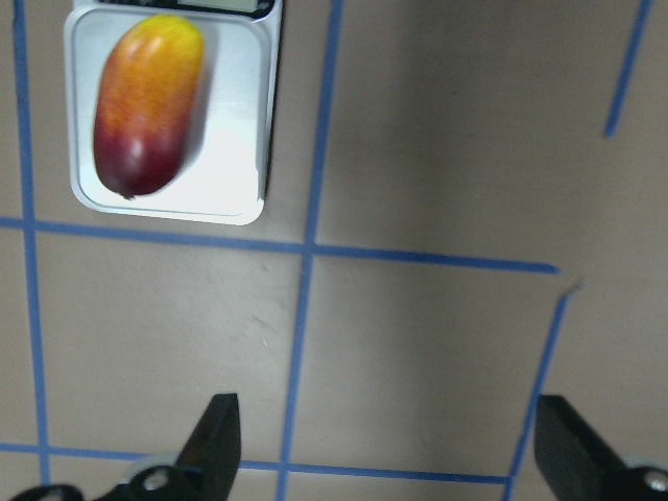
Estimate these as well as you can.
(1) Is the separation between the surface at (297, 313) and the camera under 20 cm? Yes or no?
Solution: No
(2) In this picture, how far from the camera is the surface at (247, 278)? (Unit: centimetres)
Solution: ~42.9 cm
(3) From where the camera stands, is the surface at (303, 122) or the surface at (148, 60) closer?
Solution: The surface at (148, 60)
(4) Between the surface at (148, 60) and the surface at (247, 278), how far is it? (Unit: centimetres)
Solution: ~19.2 cm
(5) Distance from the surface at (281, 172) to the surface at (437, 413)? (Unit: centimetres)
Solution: ~27.8 cm
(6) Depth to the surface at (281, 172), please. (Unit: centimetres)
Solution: ~40.5 cm
